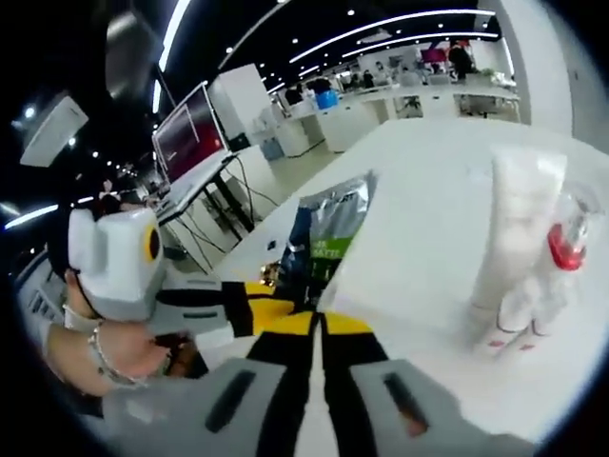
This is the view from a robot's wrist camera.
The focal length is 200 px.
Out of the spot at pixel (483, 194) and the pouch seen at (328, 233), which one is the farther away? the spot at pixel (483, 194)
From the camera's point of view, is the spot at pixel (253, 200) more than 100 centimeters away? yes
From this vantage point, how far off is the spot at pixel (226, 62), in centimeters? 312.7 centimeters
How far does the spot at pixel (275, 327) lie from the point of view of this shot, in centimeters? 9.1 centimeters
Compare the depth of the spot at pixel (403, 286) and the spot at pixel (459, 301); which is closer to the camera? the spot at pixel (459, 301)
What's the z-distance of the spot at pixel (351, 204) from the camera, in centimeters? 16.2 centimeters
